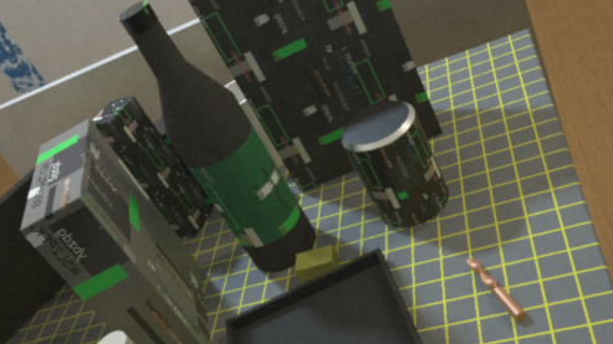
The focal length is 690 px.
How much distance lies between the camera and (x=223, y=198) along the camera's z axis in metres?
0.67

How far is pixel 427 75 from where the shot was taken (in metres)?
0.91

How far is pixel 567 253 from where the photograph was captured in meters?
0.58

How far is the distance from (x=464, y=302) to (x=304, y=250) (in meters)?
0.19

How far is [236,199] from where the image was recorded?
67.2 cm

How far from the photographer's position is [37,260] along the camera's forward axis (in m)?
0.83

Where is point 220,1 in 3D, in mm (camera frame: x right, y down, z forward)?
(-85, -169, 690)

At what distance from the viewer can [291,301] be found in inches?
26.49

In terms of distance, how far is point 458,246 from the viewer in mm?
644

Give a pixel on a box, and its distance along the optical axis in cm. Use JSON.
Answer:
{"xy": [153, 165], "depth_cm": 80.1}

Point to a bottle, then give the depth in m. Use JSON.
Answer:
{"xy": [223, 150], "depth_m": 0.643}

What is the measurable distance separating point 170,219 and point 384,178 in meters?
0.31

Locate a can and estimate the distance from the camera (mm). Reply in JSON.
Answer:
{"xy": [396, 164], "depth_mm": 642}

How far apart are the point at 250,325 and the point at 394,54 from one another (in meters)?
0.32

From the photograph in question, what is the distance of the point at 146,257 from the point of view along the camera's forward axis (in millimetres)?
630

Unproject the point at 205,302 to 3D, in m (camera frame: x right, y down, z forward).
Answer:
(-0.109, 0.142, 0.742)
